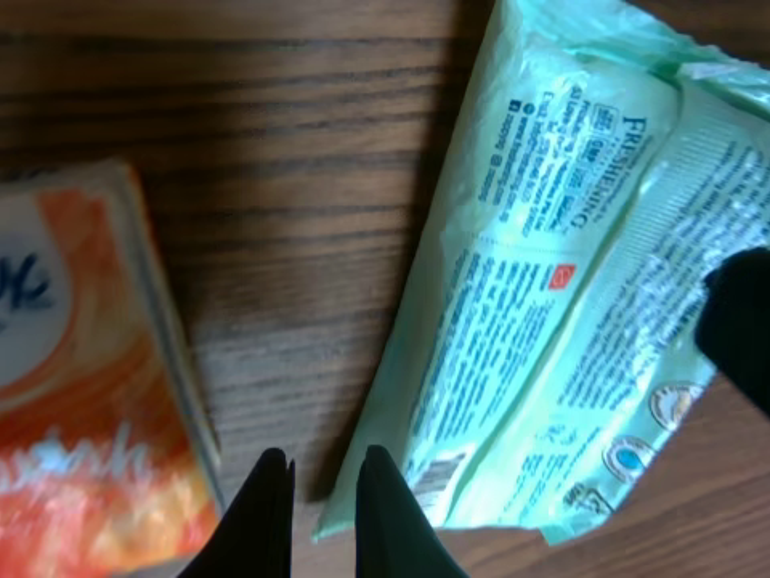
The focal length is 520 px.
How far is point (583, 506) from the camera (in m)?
0.133
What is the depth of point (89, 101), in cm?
8.6
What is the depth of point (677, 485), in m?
0.178
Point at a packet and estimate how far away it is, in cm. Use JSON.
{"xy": [636, 162], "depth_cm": 8.7}
